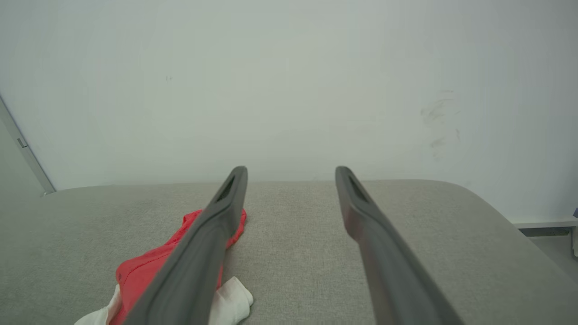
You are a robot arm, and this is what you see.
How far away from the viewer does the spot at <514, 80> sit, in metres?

0.532 m.

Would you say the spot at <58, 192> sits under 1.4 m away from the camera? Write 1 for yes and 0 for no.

1

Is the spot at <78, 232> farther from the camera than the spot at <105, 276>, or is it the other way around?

The spot at <78, 232>.

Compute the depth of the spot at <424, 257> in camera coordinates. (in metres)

0.297 m.

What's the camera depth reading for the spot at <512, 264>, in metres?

0.278 m.

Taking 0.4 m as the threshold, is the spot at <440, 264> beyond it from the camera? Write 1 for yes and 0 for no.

0

